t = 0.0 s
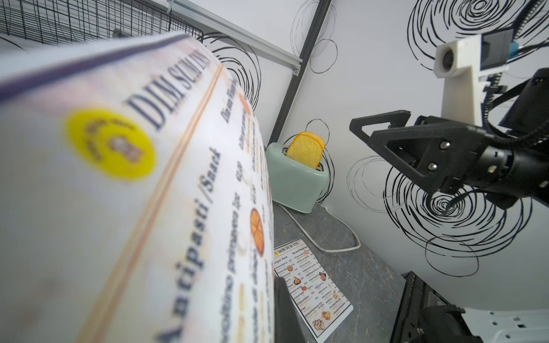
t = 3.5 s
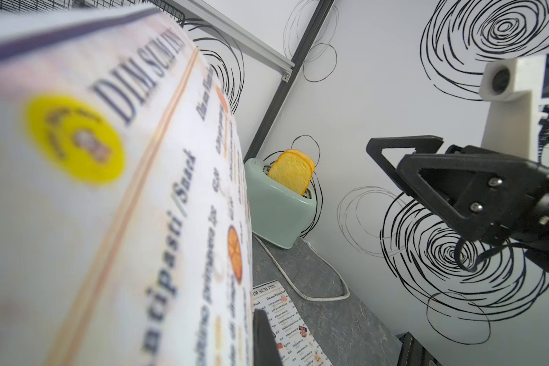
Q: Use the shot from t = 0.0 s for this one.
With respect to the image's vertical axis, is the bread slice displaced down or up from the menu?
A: up
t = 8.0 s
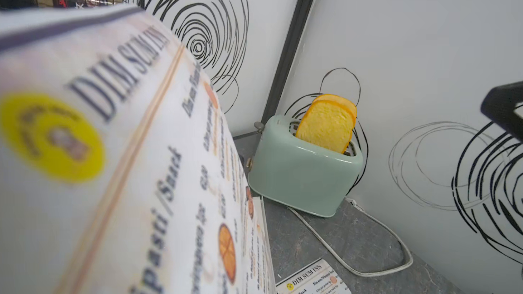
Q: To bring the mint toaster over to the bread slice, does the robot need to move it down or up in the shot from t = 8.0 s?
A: up
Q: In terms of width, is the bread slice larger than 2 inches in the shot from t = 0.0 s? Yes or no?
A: yes
